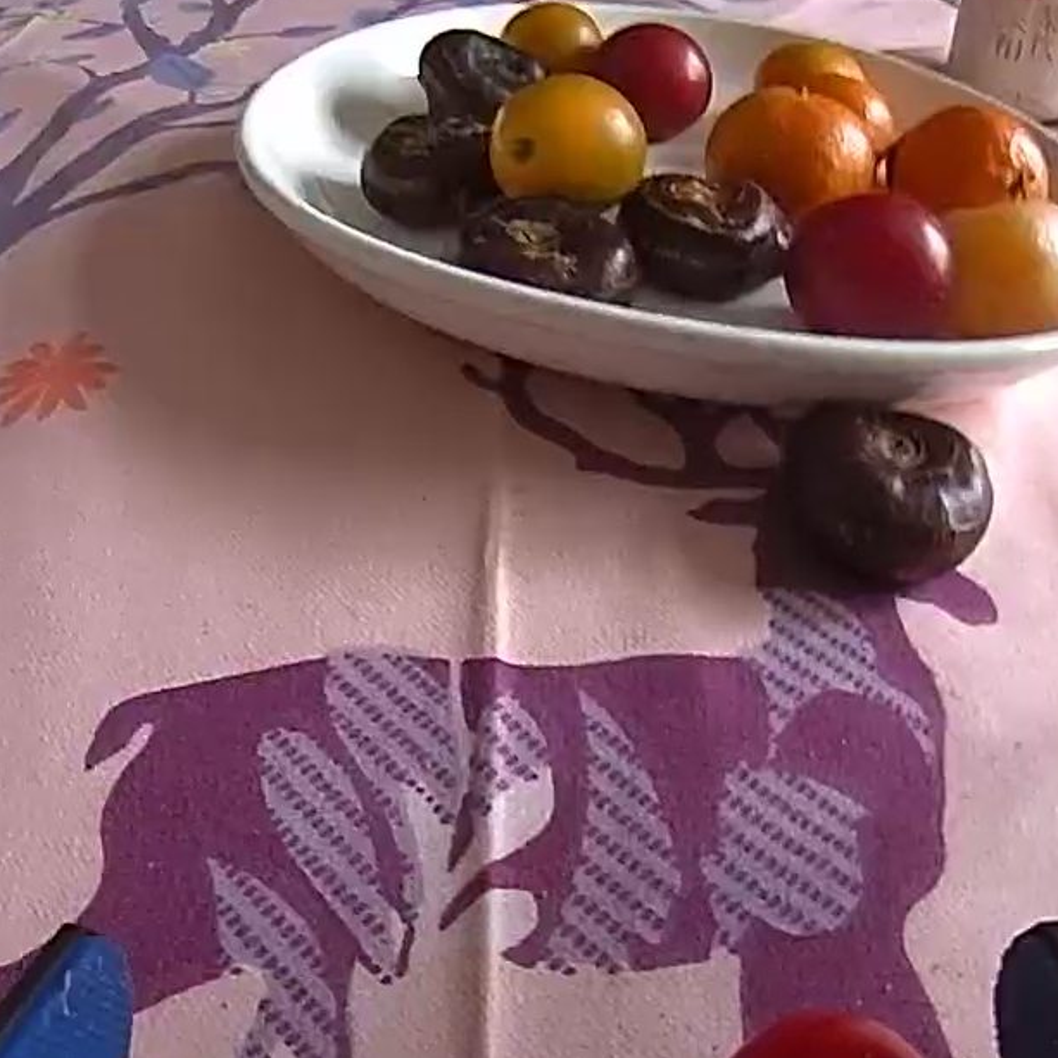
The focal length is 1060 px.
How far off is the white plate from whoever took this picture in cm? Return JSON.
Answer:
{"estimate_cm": 27.8}
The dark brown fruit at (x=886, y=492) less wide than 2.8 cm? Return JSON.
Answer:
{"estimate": false}
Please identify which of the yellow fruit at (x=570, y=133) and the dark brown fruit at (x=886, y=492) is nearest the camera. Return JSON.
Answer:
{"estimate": "dark brown fruit"}
